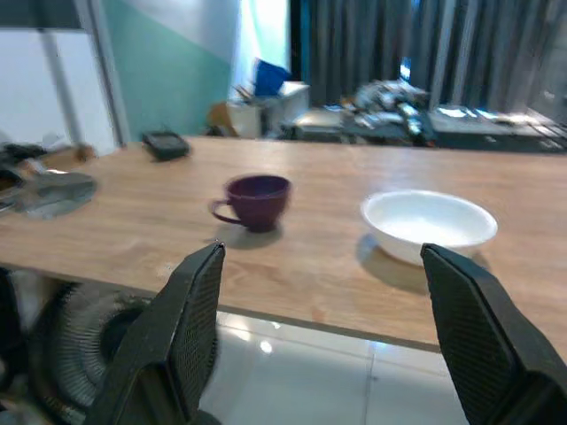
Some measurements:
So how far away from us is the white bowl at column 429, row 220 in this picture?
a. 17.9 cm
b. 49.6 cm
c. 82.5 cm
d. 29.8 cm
b

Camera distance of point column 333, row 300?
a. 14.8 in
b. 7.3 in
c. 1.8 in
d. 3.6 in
a

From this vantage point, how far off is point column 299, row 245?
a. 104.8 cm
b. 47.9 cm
b

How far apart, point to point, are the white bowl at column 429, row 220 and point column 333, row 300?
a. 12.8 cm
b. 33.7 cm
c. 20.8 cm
c

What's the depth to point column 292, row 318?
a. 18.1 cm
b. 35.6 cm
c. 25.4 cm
b

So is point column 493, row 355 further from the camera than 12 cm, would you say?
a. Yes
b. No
b

